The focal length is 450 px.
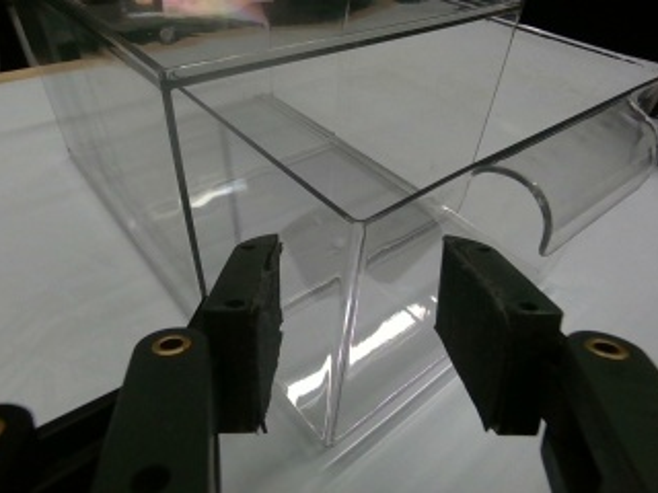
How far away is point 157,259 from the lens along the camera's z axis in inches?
8.33

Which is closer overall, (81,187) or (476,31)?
(476,31)

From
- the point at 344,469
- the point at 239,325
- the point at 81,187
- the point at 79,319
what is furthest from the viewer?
the point at 81,187

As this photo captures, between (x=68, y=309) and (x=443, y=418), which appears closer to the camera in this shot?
(x=443, y=418)

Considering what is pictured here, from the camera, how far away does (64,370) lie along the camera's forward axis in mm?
169

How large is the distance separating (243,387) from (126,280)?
5.98 inches

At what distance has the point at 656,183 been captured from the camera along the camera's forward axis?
0.30m

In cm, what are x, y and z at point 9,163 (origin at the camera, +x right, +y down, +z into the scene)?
(-19.7, -5.1, 26.8)

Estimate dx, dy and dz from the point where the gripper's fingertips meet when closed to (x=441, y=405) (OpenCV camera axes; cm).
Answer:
(3.6, 5.3, 5.7)

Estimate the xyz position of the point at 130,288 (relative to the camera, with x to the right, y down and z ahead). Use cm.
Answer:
(-9.1, 1.9, 20.2)

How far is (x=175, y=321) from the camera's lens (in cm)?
19.0

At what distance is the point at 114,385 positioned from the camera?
16.6 centimetres

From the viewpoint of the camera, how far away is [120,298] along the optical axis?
0.645 ft

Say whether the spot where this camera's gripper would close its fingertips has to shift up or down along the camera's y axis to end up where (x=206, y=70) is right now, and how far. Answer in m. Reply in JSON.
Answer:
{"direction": "up", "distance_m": 0.044}

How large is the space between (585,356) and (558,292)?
0.17 meters

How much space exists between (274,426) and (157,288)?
0.282 feet

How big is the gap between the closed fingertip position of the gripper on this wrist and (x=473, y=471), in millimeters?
91

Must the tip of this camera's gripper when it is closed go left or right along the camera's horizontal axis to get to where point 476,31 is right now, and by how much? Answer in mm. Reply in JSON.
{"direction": "right", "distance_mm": 55}

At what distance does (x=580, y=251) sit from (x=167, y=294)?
21.6 centimetres

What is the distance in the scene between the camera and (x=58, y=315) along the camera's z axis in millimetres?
187

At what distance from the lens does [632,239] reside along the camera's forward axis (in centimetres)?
25.7

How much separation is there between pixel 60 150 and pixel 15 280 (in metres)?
0.12

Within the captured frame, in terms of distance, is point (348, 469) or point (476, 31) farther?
point (476, 31)

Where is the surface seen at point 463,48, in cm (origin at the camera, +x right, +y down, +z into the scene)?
(5.8, -8.6, 19.5)

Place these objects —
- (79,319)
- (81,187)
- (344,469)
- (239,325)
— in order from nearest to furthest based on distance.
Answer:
(239,325) → (344,469) → (79,319) → (81,187)

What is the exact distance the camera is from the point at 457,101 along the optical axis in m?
0.22

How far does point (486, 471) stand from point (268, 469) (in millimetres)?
75
